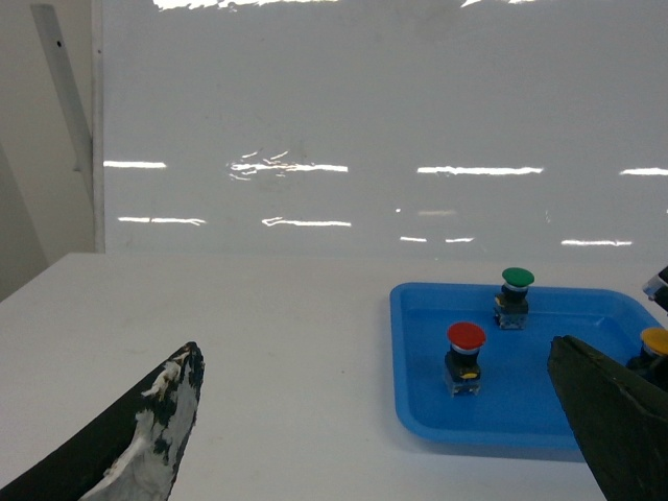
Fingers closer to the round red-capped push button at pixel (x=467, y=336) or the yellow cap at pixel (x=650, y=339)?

round red-capped push button

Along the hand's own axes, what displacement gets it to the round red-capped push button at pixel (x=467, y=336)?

120 mm right, 212 mm down and 251 mm forward

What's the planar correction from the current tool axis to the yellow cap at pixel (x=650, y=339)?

308 mm right and 213 mm down

